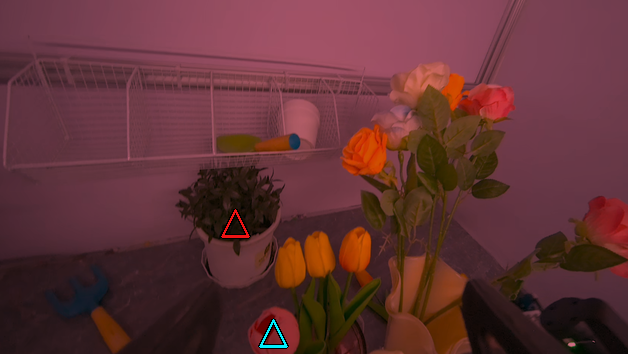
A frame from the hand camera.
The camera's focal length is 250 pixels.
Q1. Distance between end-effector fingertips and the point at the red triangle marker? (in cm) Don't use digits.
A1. forty-three centimetres

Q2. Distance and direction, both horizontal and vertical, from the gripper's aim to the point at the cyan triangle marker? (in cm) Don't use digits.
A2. left five centimetres, down twelve centimetres

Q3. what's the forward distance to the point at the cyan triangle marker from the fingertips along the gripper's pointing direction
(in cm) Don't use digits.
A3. five centimetres

